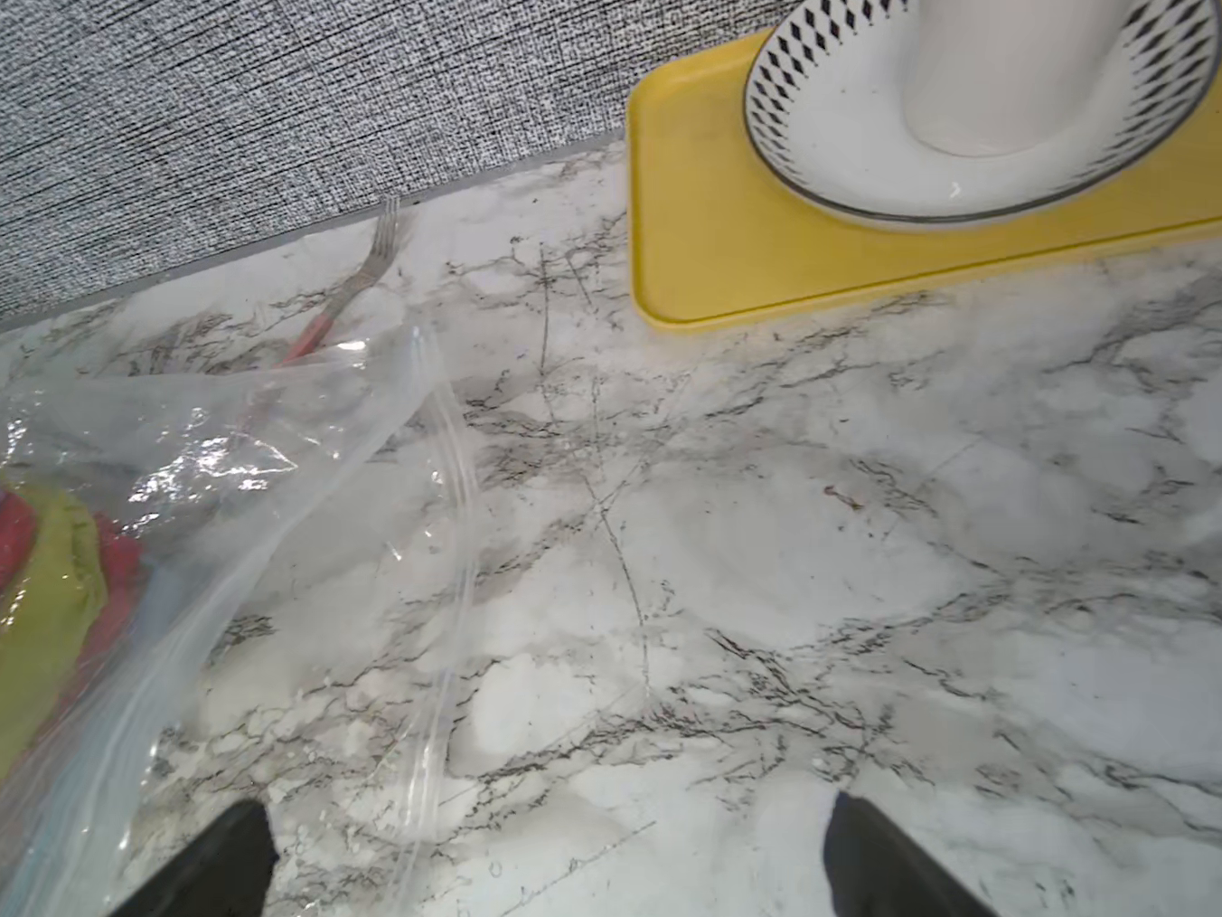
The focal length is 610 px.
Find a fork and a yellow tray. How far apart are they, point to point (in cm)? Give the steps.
Fork: pixel (382, 252), depth ≈ 49.4 cm
Yellow tray: pixel (737, 252), depth ≈ 36.3 cm
Gap across the image ≈ 25.3 cm
Depth gap = 49.4 - 36.3 = 13.1 cm
Straight-line distance = sqrt(gap across the image^2 + depth gap^2) = sqrt(25.3^2 + 13.1^2) = 28.5 cm
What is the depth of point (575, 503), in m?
0.338
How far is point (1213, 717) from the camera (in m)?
0.215
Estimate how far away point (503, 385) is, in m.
0.393
